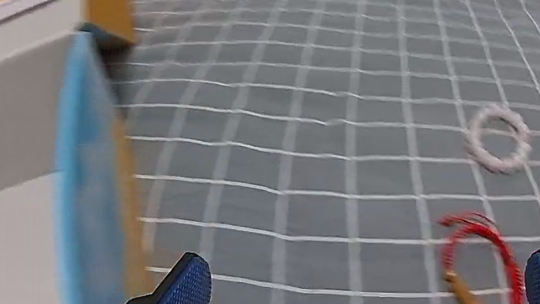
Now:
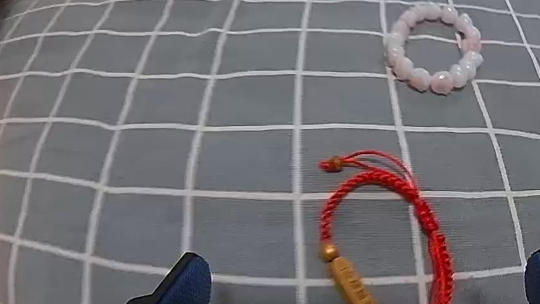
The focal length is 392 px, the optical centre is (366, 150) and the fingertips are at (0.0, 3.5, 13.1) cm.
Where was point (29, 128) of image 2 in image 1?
[193, 186]
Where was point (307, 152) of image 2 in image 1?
[429, 213]
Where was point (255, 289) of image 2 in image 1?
[404, 300]
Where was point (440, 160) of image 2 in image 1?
[510, 217]
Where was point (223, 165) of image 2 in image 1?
[373, 221]
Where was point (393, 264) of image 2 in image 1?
[486, 282]
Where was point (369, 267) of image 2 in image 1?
[474, 284]
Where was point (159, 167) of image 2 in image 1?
[326, 222]
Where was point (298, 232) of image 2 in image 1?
[429, 264]
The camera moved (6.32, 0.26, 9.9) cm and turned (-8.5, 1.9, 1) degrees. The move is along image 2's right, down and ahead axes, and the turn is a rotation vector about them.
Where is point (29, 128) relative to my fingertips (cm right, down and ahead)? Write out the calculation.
In image 1: (193, 186)
Lens distortion: too large to triangulate
Depth by eye ≈ 16.7 cm
Right of the camera ≈ -19.9 cm
Down from the camera ≈ -1.3 cm
From the fingertips = (right, down, depth) − fingertips = (-19.9, -1.3, 16.7) − (0.0, 3.5, 13.1) = (-19.9, -4.8, 3.6) cm
Between the fingers? no
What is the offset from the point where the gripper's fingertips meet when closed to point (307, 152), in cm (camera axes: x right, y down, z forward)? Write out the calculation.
In image 1: (429, 213)
Lens distortion: small
Without the rotation = (429, 213) rotated by (8.5, -1.9, -1) degrees = (416, 153)
Parallax in x = 416 − 307 = 109 px
Pixels from centre = 416 − 366 = 50 px
Depth = (focal length × move right − pixels from centre × move ahead) ÷ parallax = (392 × 6.32 − 50 × 9.9) ÷ 109 = (2477.44 − 495) ÷ 109 = 1982.44 ÷ 109 = 18.2 cm
Right of the camera = (x − centre x) × depth ÷ focal length = (307 − 366) × 18.2 ÷ 392 = -2.7 cm
Down from the camera = (y − centre y) × depth ÷ focal length = (152 − 150) × 18.2 ÷ 392 = 0.1 cm
From the fingertips = (right, down, depth) − fingertips = (-2.7, 0.1, 18.2) − (0.0, 3.5, 13.1) = (-2.7, -3.4, 5.1) cm
Between the fingers? no
